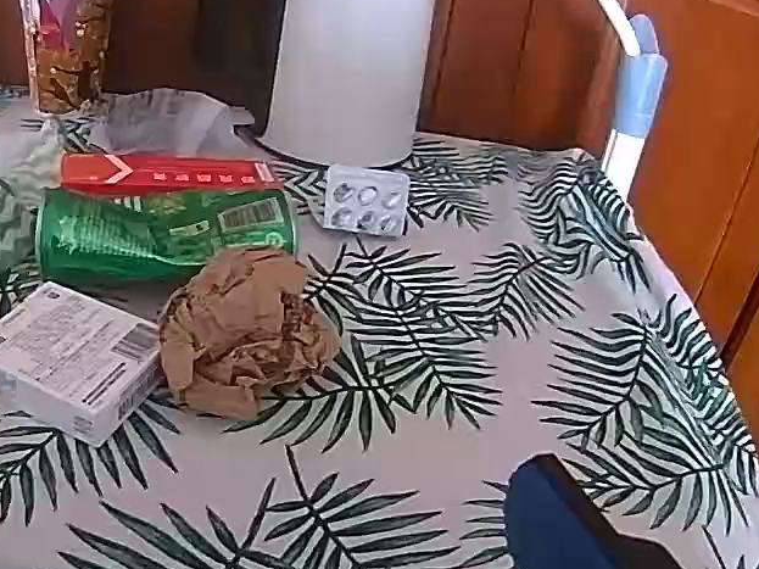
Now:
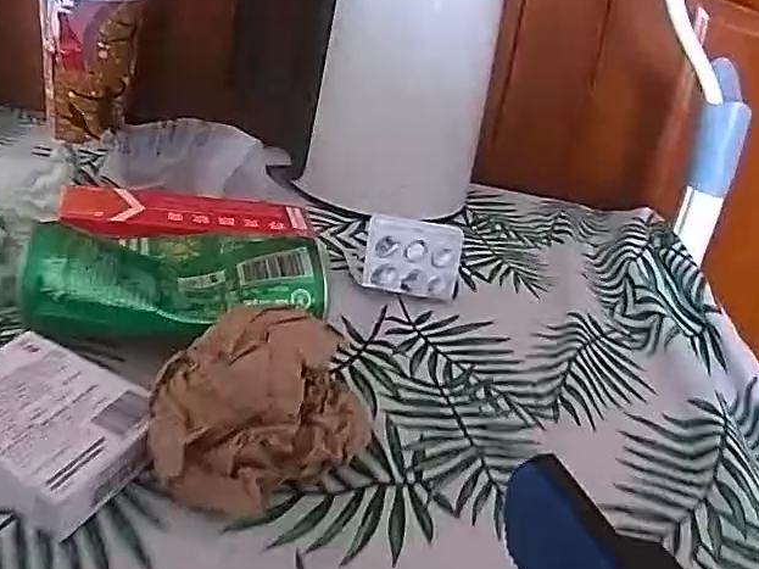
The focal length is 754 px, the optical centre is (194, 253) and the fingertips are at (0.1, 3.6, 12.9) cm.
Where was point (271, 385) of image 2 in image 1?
[257, 310]
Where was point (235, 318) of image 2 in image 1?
[223, 259]
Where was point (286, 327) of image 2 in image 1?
[265, 263]
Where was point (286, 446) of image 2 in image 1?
[273, 358]
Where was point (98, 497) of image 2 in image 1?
[123, 410]
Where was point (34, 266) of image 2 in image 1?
[49, 226]
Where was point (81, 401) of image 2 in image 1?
[100, 335]
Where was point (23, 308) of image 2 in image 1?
[41, 263]
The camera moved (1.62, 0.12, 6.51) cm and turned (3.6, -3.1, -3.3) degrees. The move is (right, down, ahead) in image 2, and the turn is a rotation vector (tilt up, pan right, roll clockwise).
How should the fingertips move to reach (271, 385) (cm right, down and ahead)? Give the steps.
In image 1: (257, 310)
Lens distortion: small
With the camera's turn undone = (257, 310) rotated by (-3.6, 3.1, 3.3) degrees = (294, 363)
Disparity in x = 294 - 271 = 23 px
Pixels from centre = 294 - 194 = 100 px
Depth = (focal length * move right - pixels from centre * move ahead) / disparity = (754 * 1.62 - 100 * 6.51) / 23 = (1221.48 - 651) / 23 = 570.48 / 23 = 24.8 cm
Right of the camera = (x - centre x) * depth / focal length = (271 - 194) * 24.8 / 754 = 2.5 cm
Down from the camera = (y - centre y) * depth / focal length = (385 - 253) * 24.8 / 754 = 4.3 cm
From the fingertips = (right, down, depth) - fingertips = (2.5, 4.3, 24.8) - (0.1, 3.6, 12.9) = (2.4, 0.7, 11.9) cm
Between the fingers? no
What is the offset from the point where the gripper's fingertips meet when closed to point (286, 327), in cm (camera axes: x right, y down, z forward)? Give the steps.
In image 1: (265, 263)
Lens distortion: small
With the camera's turn undone = (265, 263) rotated by (-3.6, 3.1, 3.3) degrees = (305, 316)
Disparity in x = 305 - 286 = 19 px
Pixels from centre = 305 - 194 = 111 px
Depth = (focal length * move right - pixels from centre * move ahead) / disparity = (754 * 1.62 - 111 * 6.51) / 19 = (1221.48 - 722.61) / 19 = 498.87 / 19 = 26.3 cm
Right of the camera = (x - centre x) * depth / focal length = (286 - 194) * 26.3 / 754 = 3.2 cm
Down from the camera = (y - centre y) * depth / focal length = (327 - 253) * 26.3 / 754 = 2.6 cm
From the fingertips = (right, down, depth) - fingertips = (3.2, 2.6, 26.3) - (0.1, 3.6, 12.9) = (3.1, -1.0, 13.4) cm
Between the fingers? no
